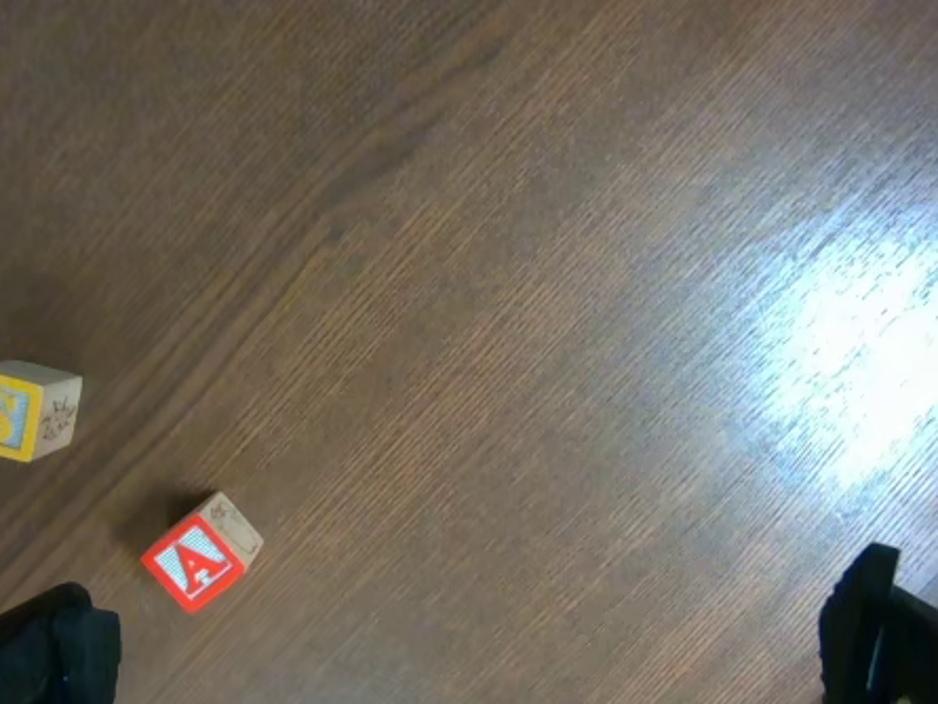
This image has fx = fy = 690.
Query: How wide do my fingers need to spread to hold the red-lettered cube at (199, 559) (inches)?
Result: 1.5 inches
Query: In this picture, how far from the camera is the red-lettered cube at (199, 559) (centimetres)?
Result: 26.2 centimetres
